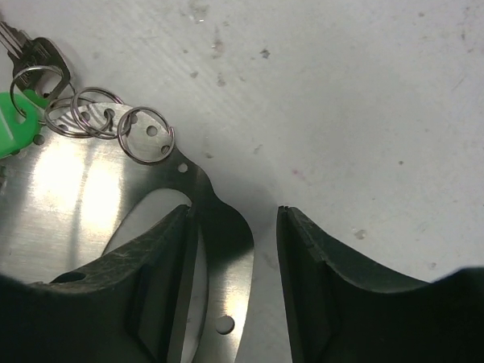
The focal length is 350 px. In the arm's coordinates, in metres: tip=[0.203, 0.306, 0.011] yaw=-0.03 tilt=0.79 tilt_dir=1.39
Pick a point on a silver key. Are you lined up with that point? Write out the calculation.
Silver key: at (29, 52)
Spot straight below the gripper: (235, 210)
Gap right in the image: about -0.080 m
Gap up in the image: about 0.065 m
Image right, in the arm's axes = (cos(yaw), sin(yaw)) = (cos(-0.03), sin(-0.03)) = (1.000, -0.030)
Image up, in the arm's axes = (-sin(yaw), cos(yaw)) = (0.030, 1.000)
Move = gap right * image right + gap up * image up = -0.080 * (1.000, -0.030) + 0.065 * (0.030, 1.000) = (-0.078, 0.067) m
Target = tip + move = (0.203, 0.306) + (-0.078, 0.067) = (0.125, 0.373) m
Distance to move = sqrt((-0.078)^2 + 0.067^2) = 0.103 m
Lined up (within 0.02 m)? 0.103 >= 0.02, so no
